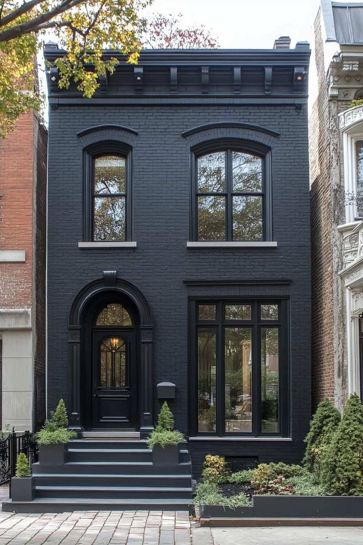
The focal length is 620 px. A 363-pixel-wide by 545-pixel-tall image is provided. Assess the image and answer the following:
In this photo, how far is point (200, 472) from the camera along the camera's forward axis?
12859 mm

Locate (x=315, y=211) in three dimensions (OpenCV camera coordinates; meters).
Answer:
(3.07, -1.41, 14.22)

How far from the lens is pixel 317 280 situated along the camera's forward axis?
13891 millimetres

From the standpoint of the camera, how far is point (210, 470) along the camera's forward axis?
1130cm

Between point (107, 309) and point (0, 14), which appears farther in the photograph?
point (107, 309)

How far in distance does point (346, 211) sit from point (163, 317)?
4413 millimetres

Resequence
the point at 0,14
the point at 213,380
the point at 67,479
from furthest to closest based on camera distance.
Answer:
the point at 213,380, the point at 67,479, the point at 0,14

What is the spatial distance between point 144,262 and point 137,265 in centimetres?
16

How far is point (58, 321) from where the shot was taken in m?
13.2

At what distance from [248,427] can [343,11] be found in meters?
9.45

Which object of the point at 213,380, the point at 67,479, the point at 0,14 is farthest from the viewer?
the point at 213,380

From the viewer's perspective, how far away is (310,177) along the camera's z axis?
15.3 m

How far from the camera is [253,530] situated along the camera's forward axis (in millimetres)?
9430

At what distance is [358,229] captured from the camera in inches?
480

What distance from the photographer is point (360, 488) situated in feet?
32.3

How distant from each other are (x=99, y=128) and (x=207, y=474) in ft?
24.8

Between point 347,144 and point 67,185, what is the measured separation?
238 inches

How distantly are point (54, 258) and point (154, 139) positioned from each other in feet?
11.1

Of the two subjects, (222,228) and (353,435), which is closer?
(353,435)

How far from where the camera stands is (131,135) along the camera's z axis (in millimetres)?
13664

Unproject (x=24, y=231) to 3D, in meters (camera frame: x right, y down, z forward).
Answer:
(-3.49, -0.91, 13.75)

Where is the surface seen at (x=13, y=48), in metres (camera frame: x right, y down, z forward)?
(-3.00, -3.99, 11.04)
